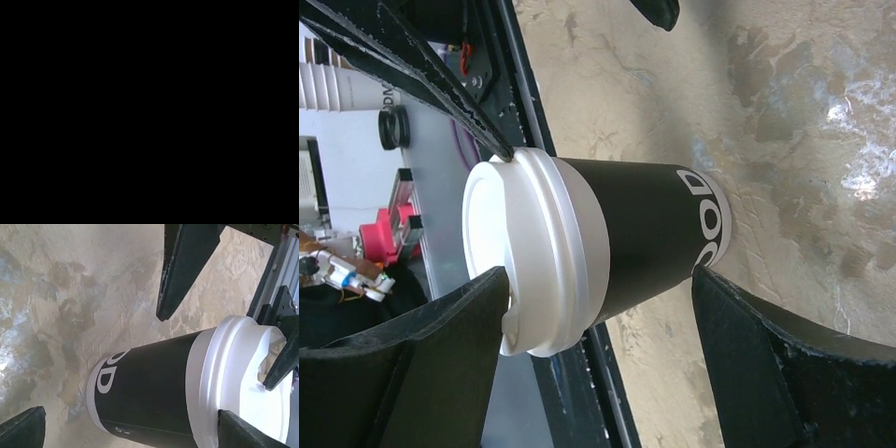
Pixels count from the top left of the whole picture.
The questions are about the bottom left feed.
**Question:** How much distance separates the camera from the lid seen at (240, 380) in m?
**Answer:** approximately 0.147 m

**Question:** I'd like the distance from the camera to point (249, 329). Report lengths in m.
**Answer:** approximately 0.168 m

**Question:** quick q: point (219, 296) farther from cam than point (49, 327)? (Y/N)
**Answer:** Y

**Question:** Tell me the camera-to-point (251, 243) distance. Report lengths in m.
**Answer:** approximately 0.497 m

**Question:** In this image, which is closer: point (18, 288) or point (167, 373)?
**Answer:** point (167, 373)

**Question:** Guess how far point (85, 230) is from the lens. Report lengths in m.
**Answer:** approximately 0.247 m

